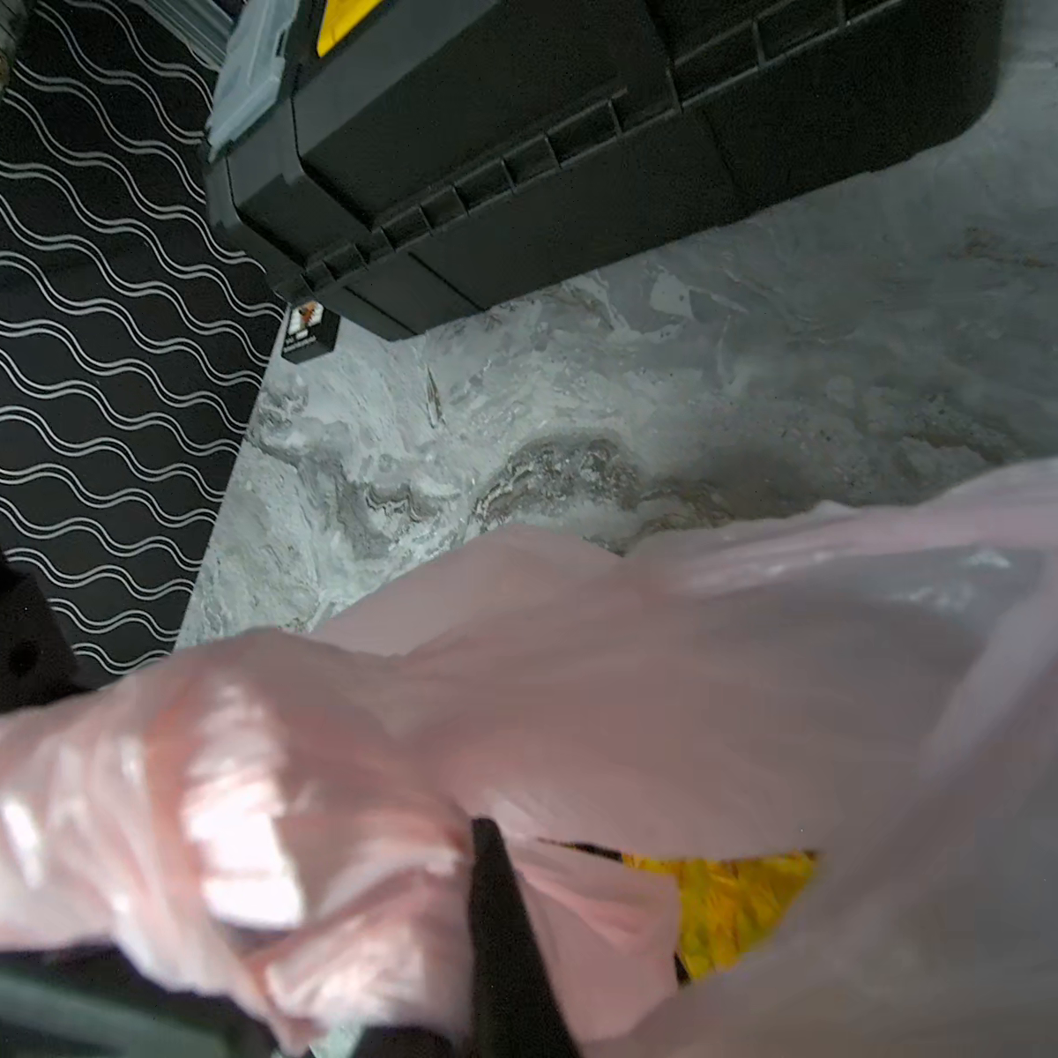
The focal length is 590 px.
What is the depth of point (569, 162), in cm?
28.2
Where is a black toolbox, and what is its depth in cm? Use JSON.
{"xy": [520, 137], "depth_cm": 28.0}
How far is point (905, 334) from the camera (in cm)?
25.9
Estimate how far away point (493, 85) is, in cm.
26.2
